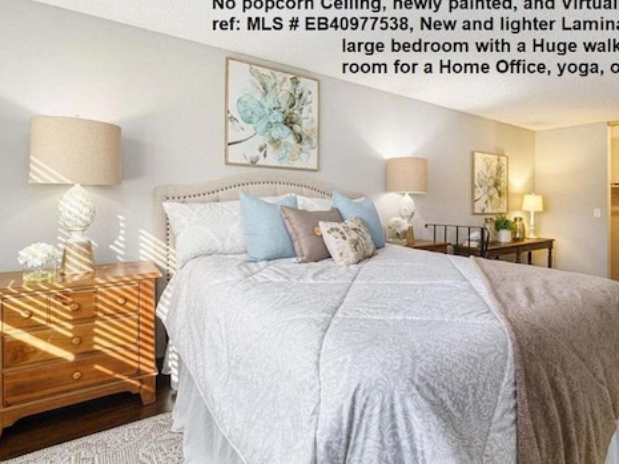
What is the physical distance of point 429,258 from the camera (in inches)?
90.1

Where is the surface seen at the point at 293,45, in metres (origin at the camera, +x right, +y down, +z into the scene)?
(-0.11, -1.34, 2.95)

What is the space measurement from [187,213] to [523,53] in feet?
8.85

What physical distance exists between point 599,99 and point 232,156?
3674 mm

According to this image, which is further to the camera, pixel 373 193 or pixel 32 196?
pixel 373 193

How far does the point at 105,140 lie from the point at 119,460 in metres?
1.60

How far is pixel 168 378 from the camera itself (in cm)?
266

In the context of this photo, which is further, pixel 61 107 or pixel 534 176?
pixel 534 176

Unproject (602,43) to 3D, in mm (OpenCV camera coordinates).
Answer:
(2046, -1315, 2816)

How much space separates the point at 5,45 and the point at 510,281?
9.53 feet

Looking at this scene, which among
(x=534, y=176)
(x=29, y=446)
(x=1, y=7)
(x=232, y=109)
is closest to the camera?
(x=29, y=446)

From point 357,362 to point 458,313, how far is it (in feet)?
1.47

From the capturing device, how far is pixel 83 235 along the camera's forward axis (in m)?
2.51

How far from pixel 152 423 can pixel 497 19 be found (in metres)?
3.10

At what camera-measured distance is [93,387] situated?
212 cm

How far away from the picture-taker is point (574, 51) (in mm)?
2937

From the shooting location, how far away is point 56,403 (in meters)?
2.02

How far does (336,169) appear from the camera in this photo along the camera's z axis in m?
3.62

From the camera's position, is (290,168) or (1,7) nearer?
(1,7)

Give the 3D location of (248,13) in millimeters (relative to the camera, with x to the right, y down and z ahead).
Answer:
(-372, -1336, 2525)

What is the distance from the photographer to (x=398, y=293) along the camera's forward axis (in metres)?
1.47

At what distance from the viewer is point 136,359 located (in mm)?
2228

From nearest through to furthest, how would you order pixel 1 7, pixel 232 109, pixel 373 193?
1. pixel 1 7
2. pixel 232 109
3. pixel 373 193
